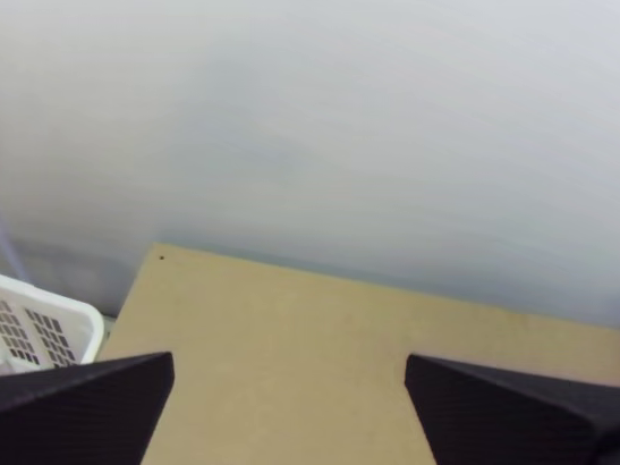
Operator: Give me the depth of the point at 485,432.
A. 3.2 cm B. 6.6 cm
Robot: B.
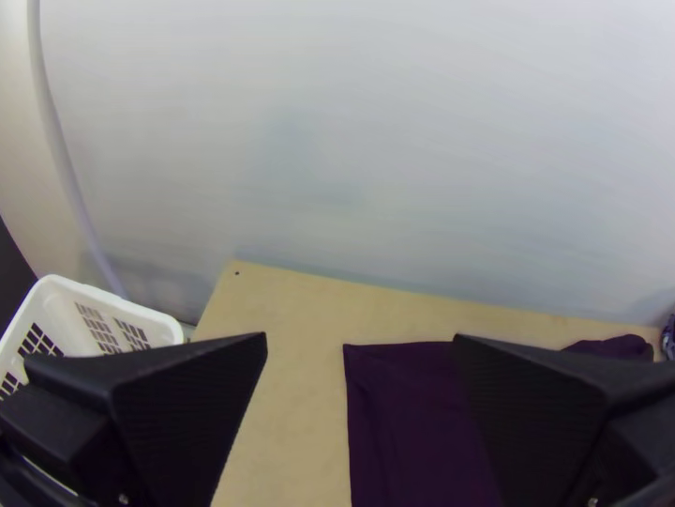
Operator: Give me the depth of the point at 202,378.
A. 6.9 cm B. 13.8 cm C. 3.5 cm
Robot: A.
